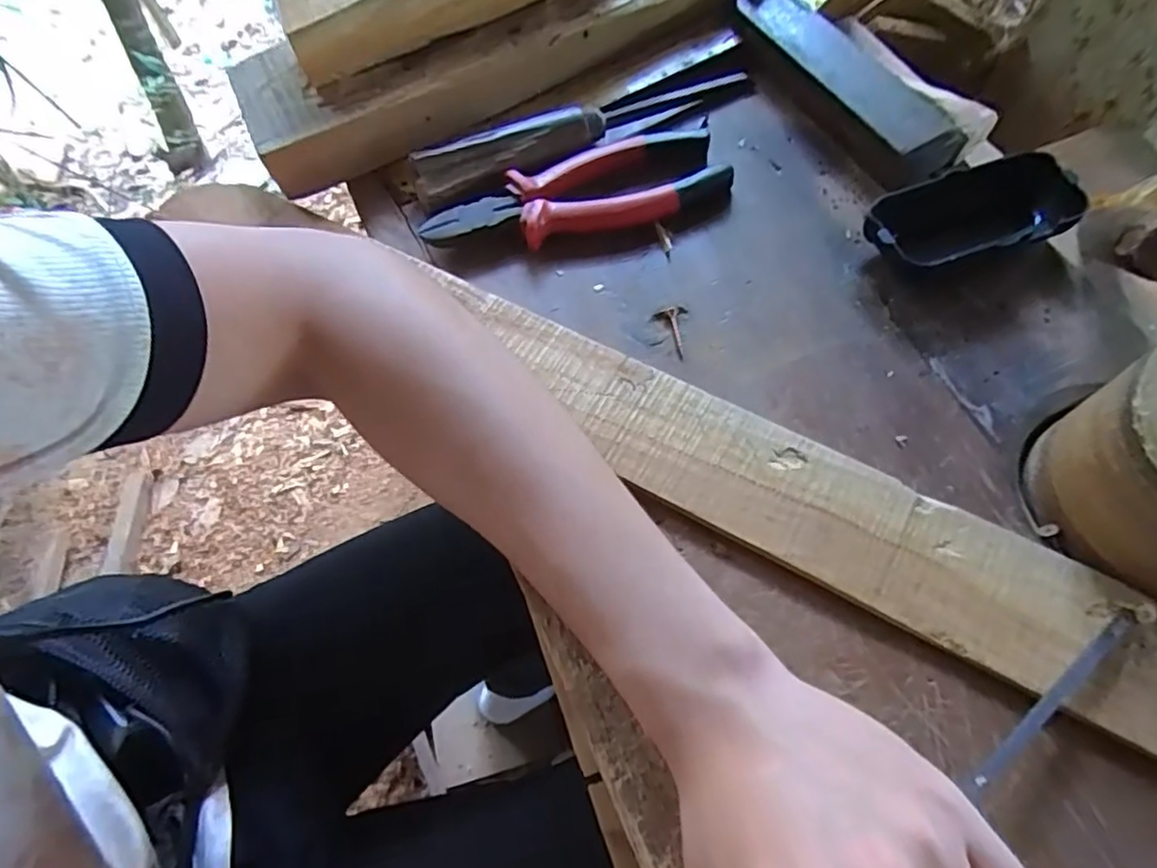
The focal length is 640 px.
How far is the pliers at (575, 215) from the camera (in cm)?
38.6
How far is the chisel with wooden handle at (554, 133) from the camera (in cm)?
40.0
